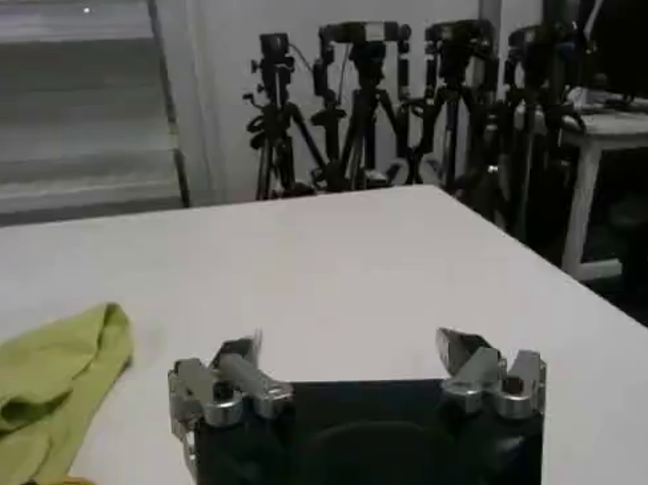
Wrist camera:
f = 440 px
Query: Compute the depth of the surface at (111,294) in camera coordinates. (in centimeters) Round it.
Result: 46
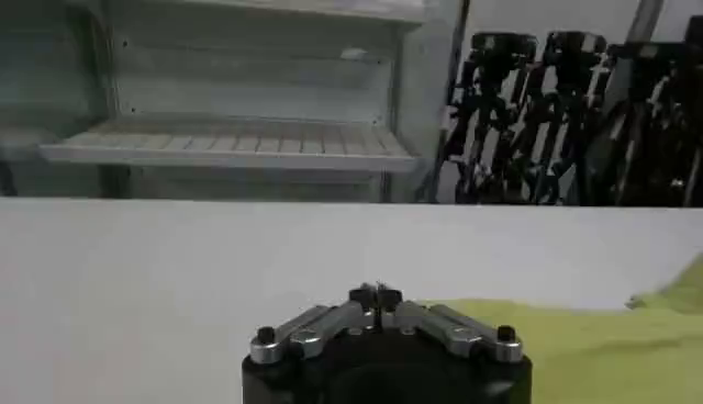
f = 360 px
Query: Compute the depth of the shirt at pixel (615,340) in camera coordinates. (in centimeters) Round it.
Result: 30
